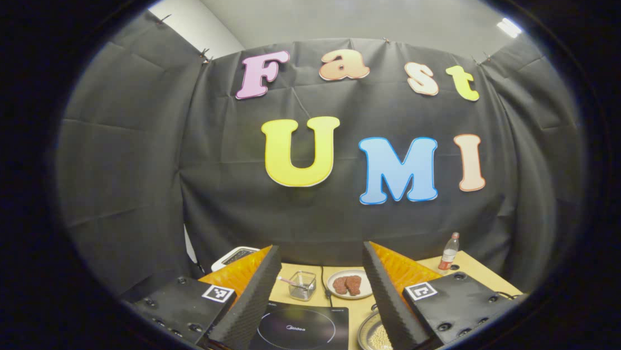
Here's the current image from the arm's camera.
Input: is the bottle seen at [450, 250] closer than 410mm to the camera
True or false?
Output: False.
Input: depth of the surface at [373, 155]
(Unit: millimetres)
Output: 714
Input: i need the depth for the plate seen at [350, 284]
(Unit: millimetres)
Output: 587
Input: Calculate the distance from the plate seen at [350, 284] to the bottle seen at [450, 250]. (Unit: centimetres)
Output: 45.1
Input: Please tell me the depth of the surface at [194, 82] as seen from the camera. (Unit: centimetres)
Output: 82.2
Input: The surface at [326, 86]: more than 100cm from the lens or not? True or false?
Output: False.
